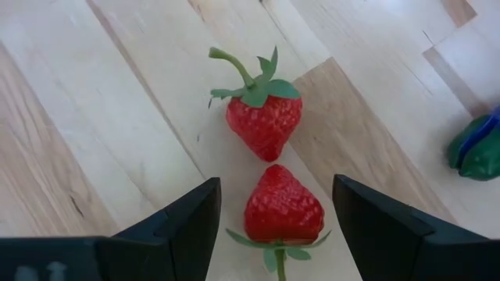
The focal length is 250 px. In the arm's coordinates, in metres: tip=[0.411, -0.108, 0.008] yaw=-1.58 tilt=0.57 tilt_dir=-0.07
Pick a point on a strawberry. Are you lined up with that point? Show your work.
Strawberry: at (283, 204)
Going straight down, the gripper lands at: (276, 187)
Error right in the picture ≈ 0.001 m
Error up in the picture ≈ -0.007 m
Picture right, in the arm's axes = (cos(yaw), sin(yaw)) = (cos(-1.58), sin(-1.58)) = (-0.009, -1.000)
Picture up, in the arm's axes = (-sin(yaw), cos(yaw)) = (1.000, -0.009)
Move = error right * picture right + error up * picture up = 0.001 * (-0.009, -1.000) + (-0.007) * (1.000, -0.009) = (-0.007, -0.001) m
New position = tip + move = (0.411, -0.108) + (-0.007, -0.001) = (0.404, -0.109) m
Length of the move = sqrt((-0.007)^2 + (-0.001)^2) = 0.007 m
Lined up (within 0.02 m)? 0.007 < 0.02, so yes
